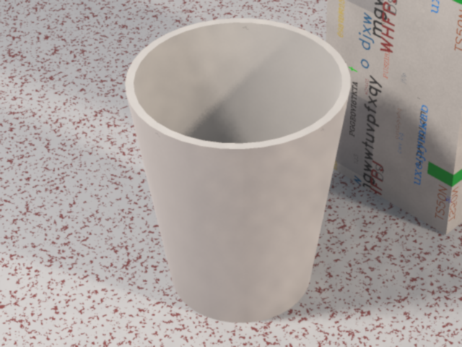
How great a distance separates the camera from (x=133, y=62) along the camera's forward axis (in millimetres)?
454

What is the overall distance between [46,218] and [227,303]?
0.333ft

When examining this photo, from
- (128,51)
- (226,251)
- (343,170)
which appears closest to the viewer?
(226,251)

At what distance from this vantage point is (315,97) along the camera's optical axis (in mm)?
472

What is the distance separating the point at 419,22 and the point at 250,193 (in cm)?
10.1

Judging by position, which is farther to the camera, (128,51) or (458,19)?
(128,51)

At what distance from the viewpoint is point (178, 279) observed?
1.589 ft

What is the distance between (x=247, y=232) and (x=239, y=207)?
14 millimetres

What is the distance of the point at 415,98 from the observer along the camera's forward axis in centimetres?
49.5

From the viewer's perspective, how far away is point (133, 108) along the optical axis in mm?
432

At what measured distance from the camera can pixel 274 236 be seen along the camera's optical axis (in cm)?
45.0

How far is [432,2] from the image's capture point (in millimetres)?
464

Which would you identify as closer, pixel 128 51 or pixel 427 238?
pixel 427 238

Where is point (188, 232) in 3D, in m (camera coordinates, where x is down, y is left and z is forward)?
(0.022, 0.016, 0.454)

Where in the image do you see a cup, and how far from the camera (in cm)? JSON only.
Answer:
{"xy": [239, 192], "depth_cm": 42.9}

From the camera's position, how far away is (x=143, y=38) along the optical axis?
64.1cm

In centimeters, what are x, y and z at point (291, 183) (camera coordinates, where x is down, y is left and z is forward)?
(0.3, -2.1, 43.3)

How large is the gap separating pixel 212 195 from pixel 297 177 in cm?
3.0
